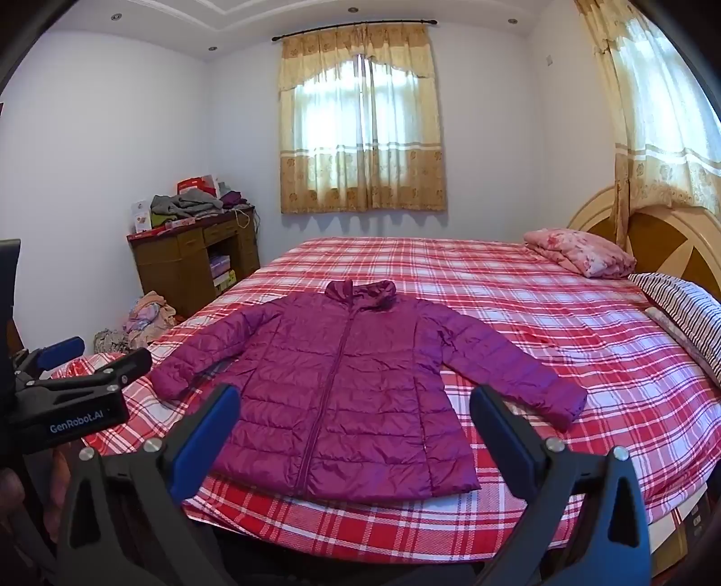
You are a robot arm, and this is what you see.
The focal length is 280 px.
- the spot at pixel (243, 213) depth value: 2.36 m.
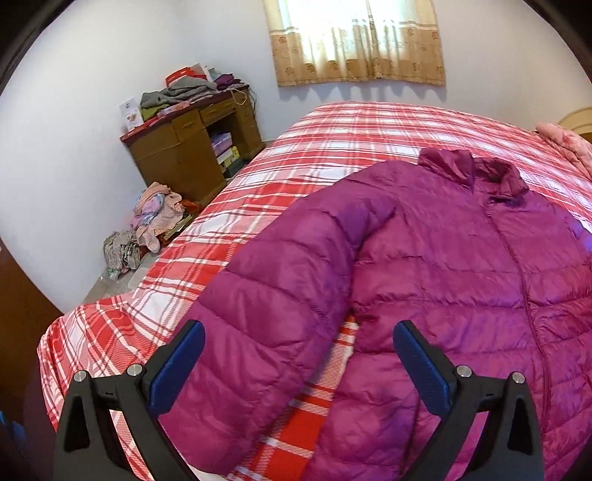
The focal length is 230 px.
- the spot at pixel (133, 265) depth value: 1.28 m.
